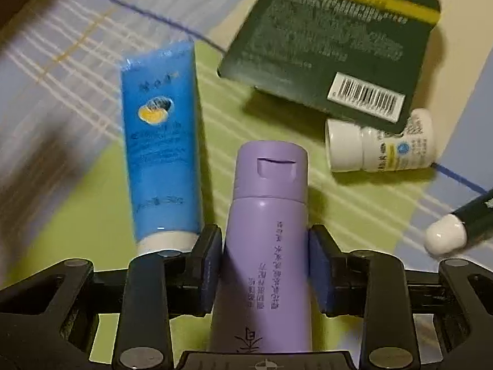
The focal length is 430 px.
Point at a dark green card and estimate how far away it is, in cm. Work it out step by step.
Pixel: (334, 38)
Edge pixels: (254, 6), (422, 60)
Apparent size = sqrt((422 - 254)^2 + (60 - 6)^2) = 176 px
Real size: about 8.8 cm
Depth = focal length * real size / apparent size = 430 * 8.8 / 176 = 21.5 cm
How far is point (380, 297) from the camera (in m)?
0.077
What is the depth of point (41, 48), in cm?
25.7
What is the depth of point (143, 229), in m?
0.171
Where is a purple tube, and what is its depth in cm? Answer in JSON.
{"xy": [261, 311], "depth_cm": 11.5}
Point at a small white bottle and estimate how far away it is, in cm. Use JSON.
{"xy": [353, 148], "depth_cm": 18.5}
